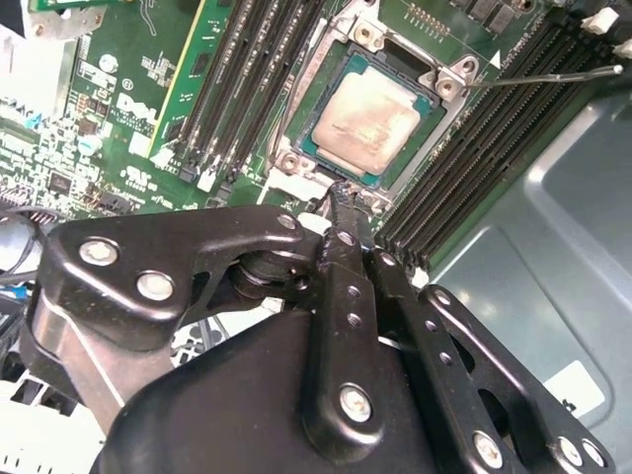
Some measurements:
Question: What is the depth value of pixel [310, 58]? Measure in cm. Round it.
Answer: 18 cm

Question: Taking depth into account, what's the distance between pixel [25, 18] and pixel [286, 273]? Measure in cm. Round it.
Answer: 11 cm

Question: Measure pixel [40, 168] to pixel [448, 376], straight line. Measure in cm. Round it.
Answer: 23 cm

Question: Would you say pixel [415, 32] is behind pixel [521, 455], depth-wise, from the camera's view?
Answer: yes

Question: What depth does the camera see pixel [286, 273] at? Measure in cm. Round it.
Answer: 11 cm

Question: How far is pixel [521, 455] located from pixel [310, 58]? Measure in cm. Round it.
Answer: 17 cm

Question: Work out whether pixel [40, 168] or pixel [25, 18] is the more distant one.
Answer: pixel [40, 168]

